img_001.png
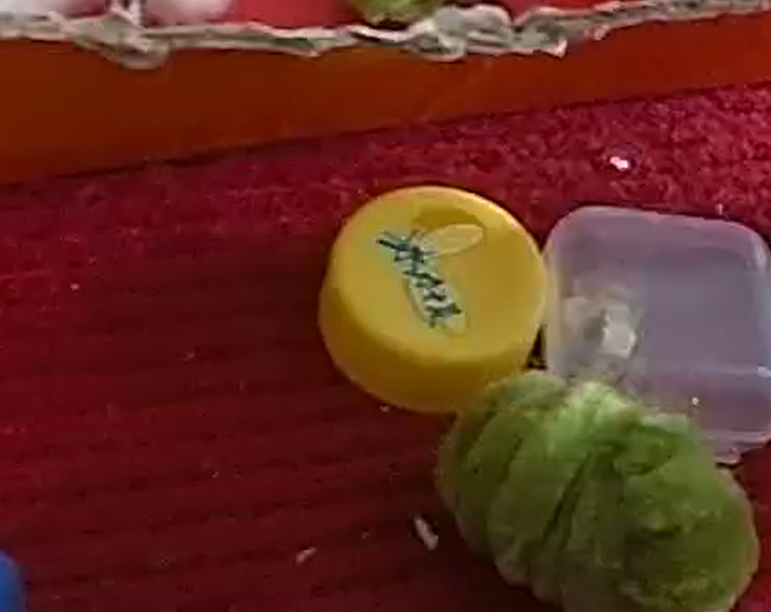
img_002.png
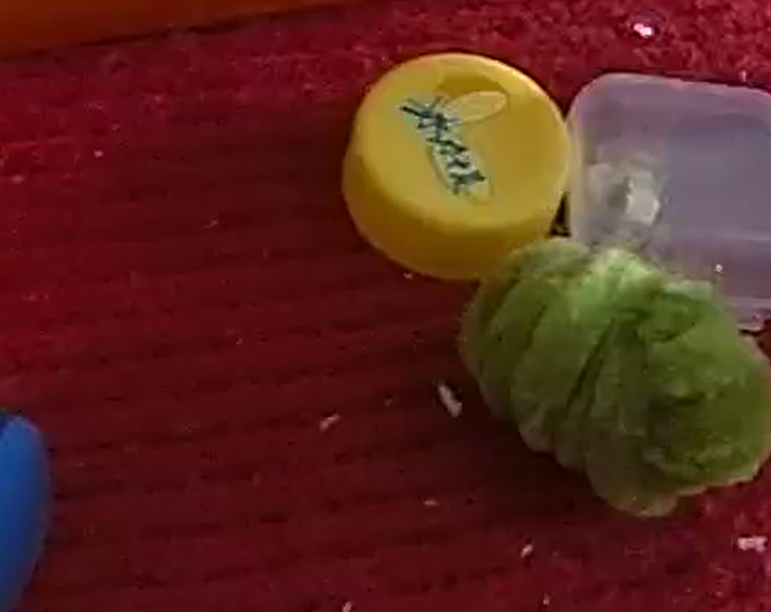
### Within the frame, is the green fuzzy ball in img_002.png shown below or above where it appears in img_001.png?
above

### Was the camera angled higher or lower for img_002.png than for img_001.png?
lower

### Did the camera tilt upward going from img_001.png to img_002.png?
no

